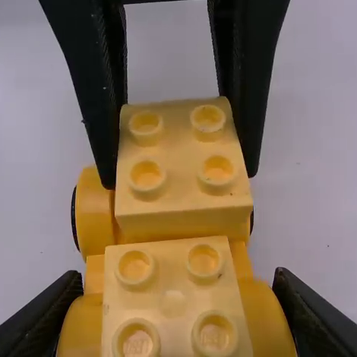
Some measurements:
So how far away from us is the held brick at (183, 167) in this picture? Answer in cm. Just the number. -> 7.9
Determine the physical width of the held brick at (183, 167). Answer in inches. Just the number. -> 1.3
